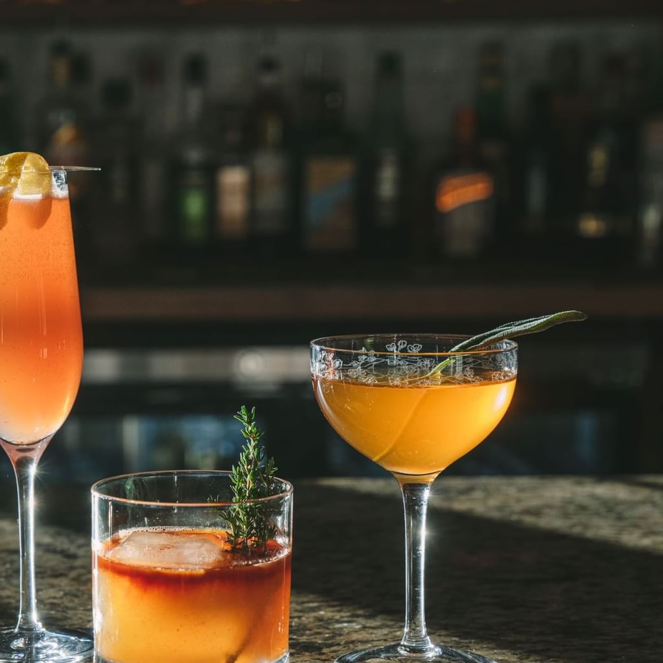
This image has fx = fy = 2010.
(1) What would the large ice cube at column 170, row 549 measure tip to tip? Use a full sentence.
Solution: The overall length of the large ice cube at column 170, row 549 works out to 5.0 cm.
(2) Give me the range from the camera to the large ice cube at column 170, row 549. Use a full sentence.
Solution: The large ice cube at column 170, row 549 is at a depth of 88.1 cm.
